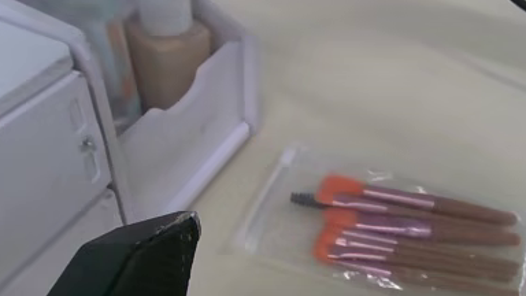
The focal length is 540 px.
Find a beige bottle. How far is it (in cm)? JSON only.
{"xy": [170, 44], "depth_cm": 26.3}
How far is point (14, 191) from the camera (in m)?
0.164
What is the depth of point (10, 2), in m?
0.182
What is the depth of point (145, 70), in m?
0.263
